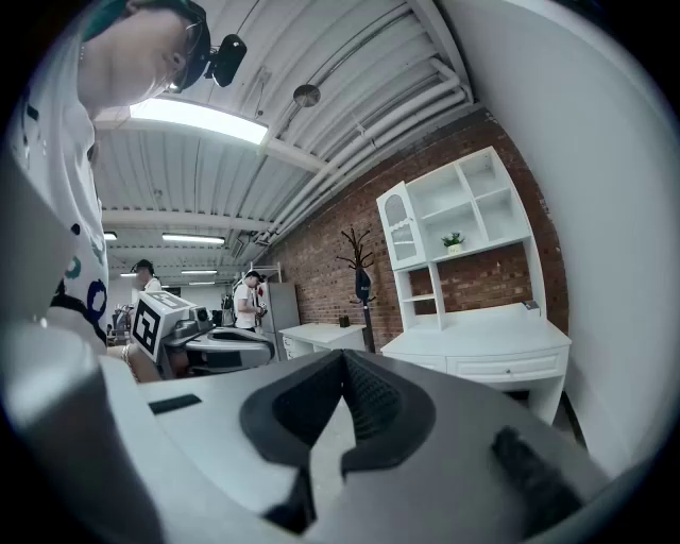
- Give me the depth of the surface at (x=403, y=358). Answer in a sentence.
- The distance between the lens and the surface at (x=403, y=358) is 84 cm.
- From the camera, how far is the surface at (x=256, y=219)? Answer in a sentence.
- The estimated depth of the surface at (x=256, y=219) from the camera is 312 cm.
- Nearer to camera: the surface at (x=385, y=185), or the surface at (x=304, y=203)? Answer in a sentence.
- Comparing how far the surface at (x=385, y=185) and the surface at (x=304, y=203) are from the camera, the nearer is the surface at (x=385, y=185).
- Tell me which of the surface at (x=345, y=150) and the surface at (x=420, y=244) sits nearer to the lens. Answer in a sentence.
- When the surface at (x=345, y=150) and the surface at (x=420, y=244) are compared by distance to the camera, the closer is the surface at (x=420, y=244).
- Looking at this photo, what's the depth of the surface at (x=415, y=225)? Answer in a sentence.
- The surface at (x=415, y=225) has a depth from the camera of 111 cm.
